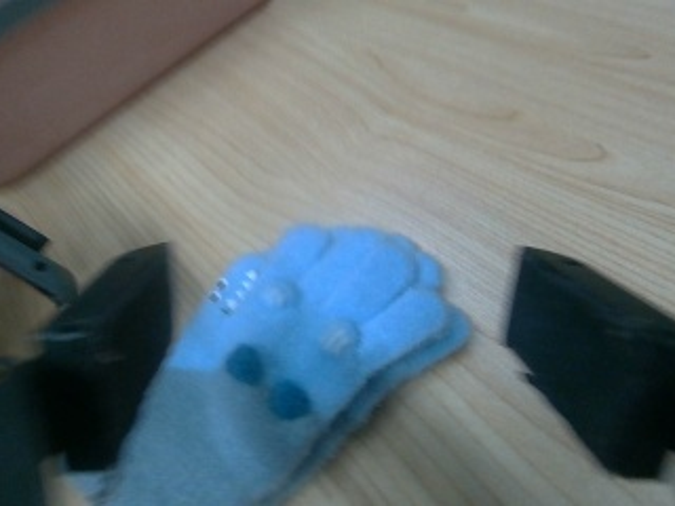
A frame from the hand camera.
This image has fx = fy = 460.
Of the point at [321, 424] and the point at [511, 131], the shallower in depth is the point at [321, 424].
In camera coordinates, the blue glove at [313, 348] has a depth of 16 centimetres.
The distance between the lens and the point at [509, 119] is 22 centimetres.
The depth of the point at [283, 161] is 24 centimetres.
